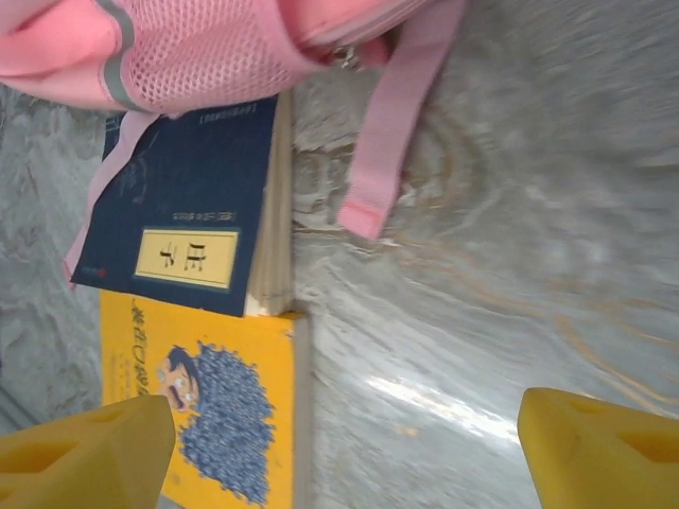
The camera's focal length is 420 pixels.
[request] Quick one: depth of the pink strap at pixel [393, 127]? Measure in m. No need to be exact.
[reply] approx. 0.19 m
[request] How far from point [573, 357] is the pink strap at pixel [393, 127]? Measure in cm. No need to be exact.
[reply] approx. 12 cm
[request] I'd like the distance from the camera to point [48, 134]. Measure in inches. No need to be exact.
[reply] approx. 16 in
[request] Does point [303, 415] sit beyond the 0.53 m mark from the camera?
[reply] no
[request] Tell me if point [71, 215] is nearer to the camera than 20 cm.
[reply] no
